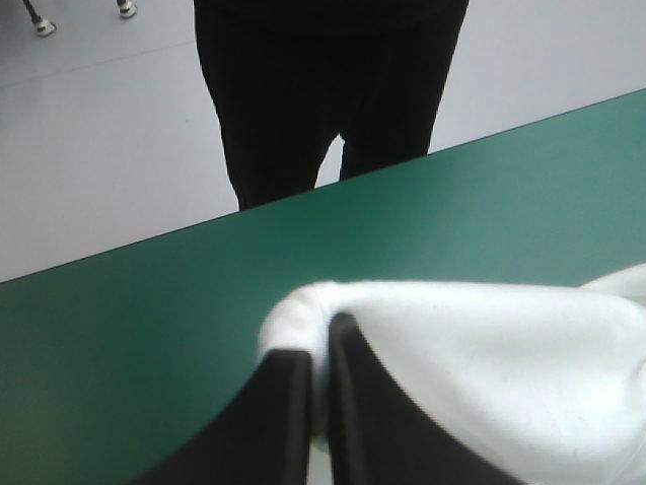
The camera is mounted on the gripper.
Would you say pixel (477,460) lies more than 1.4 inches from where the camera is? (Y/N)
Y
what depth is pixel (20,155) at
191.5 centimetres from the camera.
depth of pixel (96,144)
193.9 centimetres, roughly.
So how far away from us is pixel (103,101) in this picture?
The depth is 208.5 centimetres.
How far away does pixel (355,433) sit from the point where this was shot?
About 7.2 centimetres.
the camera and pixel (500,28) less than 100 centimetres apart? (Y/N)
N
